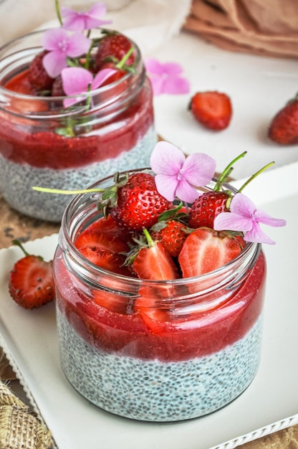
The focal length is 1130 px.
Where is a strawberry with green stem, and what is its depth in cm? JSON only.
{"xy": [212, 200], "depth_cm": 41.5}
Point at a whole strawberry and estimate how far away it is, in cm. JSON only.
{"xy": [31, 280], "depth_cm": 48.0}
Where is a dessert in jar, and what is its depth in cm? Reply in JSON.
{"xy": [159, 297], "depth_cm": 39.6}
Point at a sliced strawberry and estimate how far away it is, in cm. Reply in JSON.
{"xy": [207, 252], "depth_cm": 40.3}
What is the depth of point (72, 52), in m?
0.552
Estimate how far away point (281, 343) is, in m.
0.454
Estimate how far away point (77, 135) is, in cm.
53.4
